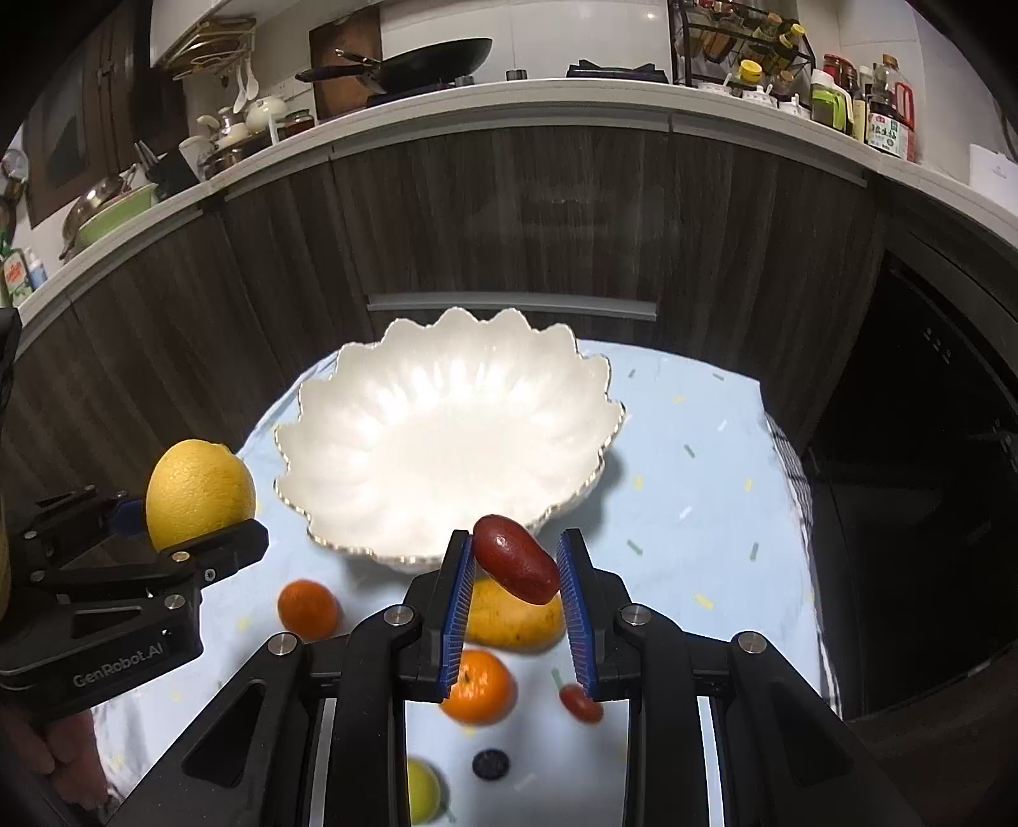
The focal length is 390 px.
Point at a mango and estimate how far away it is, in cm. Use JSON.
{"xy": [515, 617], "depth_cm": 21.3}
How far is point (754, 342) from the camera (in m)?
0.62
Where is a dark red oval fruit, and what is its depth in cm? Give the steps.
Pixel: (517, 567)
Opposite edges: (477, 522), (552, 597)
Apparent size = √((552 - 477)² + (597 - 522)²) = 106 px
Physical size ≈ 3.3 cm
Distance from the camera = focal length · physical size / apparent size = 390 · 3.3 / 106 = 12.1 cm
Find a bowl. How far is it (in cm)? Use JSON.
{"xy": [445, 438], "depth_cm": 36.0}
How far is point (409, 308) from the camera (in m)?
0.75
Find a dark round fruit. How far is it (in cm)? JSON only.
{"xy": [491, 764], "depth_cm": 16.3}
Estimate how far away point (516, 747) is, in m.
0.18
